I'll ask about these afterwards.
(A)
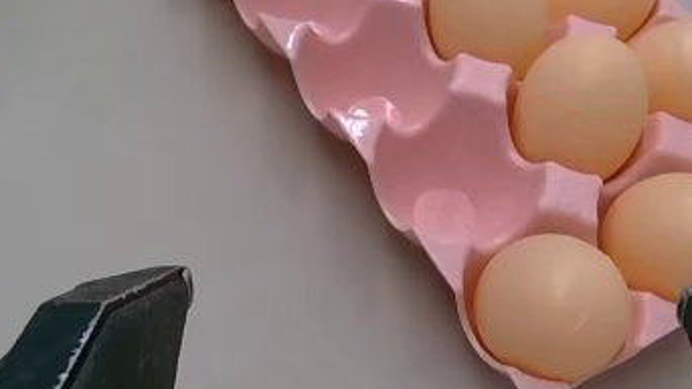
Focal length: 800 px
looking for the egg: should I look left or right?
right

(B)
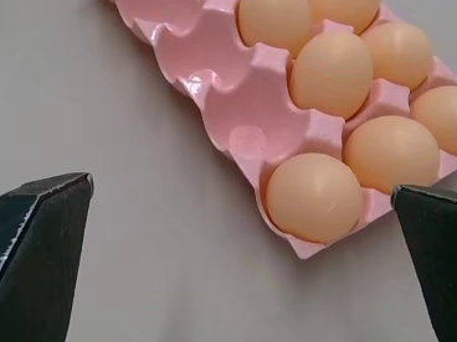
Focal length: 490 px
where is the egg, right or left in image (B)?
right

